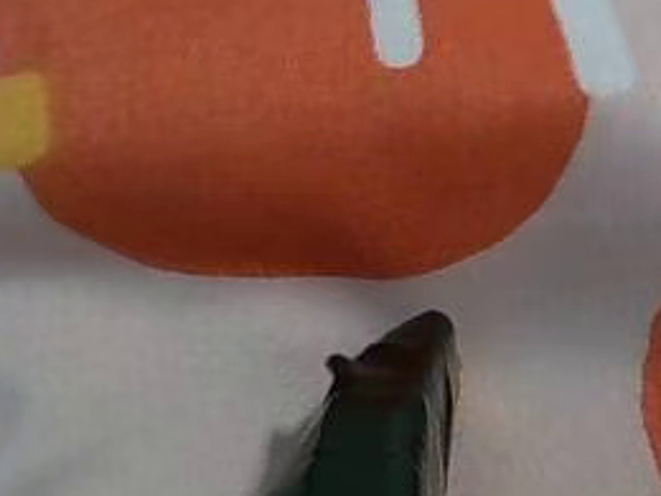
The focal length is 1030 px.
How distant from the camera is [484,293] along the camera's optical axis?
110 mm

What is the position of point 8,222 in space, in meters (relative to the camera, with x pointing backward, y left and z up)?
(-0.110, 0.032, 0.003)

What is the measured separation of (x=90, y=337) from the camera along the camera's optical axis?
0.356 ft

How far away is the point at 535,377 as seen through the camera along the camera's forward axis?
0.353 feet

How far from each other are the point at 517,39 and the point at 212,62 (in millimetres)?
33

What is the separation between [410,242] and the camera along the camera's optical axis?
109 millimetres

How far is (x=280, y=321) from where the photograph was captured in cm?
11.0

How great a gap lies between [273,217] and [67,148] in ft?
0.072

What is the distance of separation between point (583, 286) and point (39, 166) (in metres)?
0.057

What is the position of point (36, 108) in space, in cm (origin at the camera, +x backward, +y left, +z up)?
(-11.2, 3.0, 1.4)

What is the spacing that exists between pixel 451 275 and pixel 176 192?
0.030m

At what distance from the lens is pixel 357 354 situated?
100 mm

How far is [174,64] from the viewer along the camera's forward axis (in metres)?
0.111

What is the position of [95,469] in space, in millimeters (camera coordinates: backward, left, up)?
(-104, 22, -21)

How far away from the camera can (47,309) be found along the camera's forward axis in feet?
0.358

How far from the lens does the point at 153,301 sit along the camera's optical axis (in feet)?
0.360

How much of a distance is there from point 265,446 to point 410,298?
2.1 centimetres
